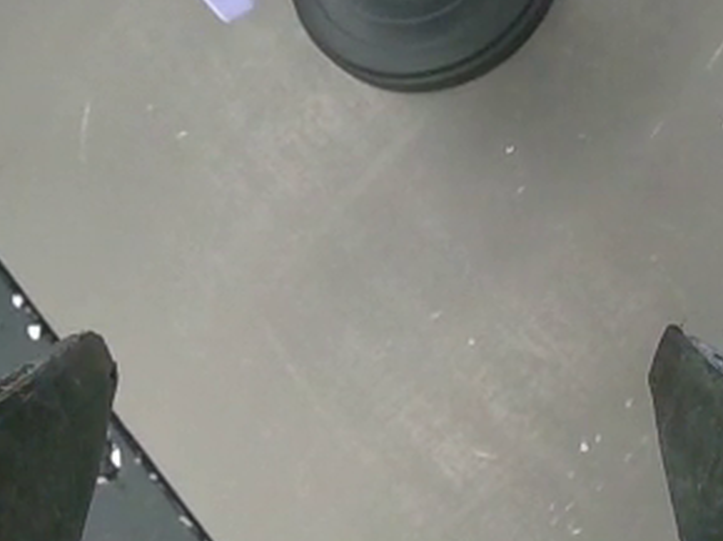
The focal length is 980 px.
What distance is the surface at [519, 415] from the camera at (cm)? Around 35.5 cm
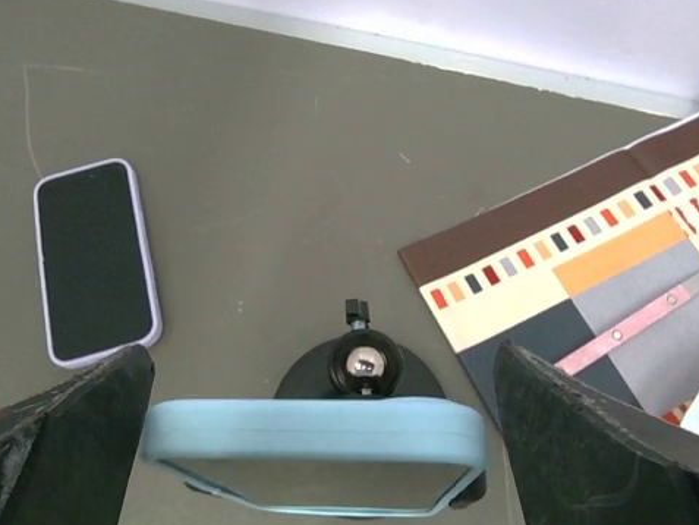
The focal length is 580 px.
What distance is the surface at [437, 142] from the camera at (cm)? Around 44.6 cm
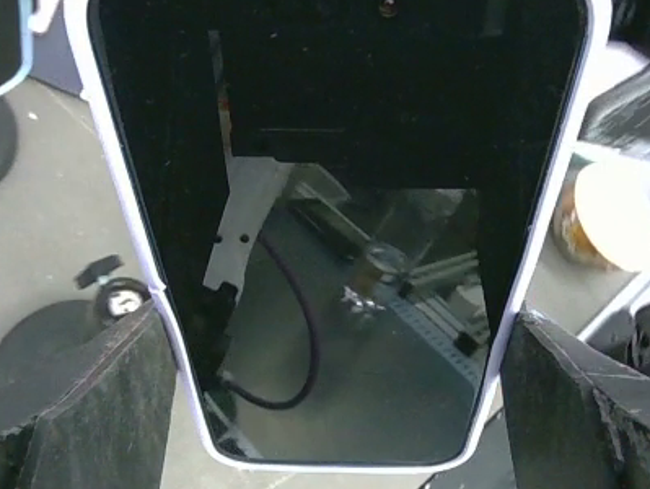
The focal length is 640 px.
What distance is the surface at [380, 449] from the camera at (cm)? Around 16.7 cm
